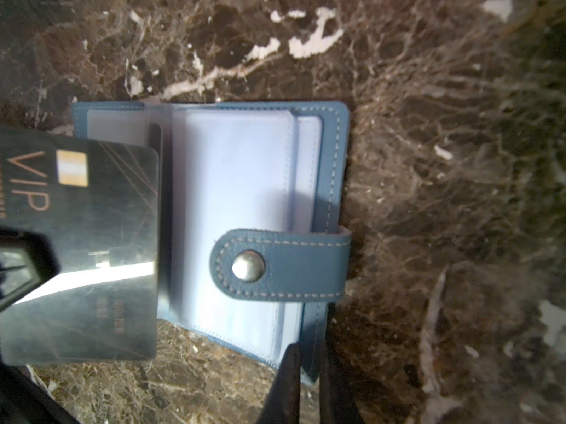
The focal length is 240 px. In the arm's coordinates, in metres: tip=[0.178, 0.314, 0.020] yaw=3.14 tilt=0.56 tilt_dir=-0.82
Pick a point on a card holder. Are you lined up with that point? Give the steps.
Card holder: at (254, 159)
Spot straight below the gripper: (306, 355)
Offset right in the picture: about -0.020 m
Offset up in the picture: about 0.073 m
Picture right, in the arm's axes = (cos(yaw), sin(yaw)) = (cos(3.14), sin(3.14)) = (-1.000, 0.002)
Picture up, in the arm's axes = (-sin(yaw), cos(yaw)) = (-0.002, -1.000)
Move = offset right * picture right + offset up * picture up = -0.020 * (-1.000, 0.002) + 0.073 * (-0.002, -1.000) = (0.020, -0.073) m
New position = tip + move = (0.178, 0.314) + (0.020, -0.073) = (0.198, 0.241) m
Length of the move = sqrt(0.020^2 + (-0.073)^2) = 0.076 m
Lined up (within 0.02 m)? 0.076 >= 0.02, so no
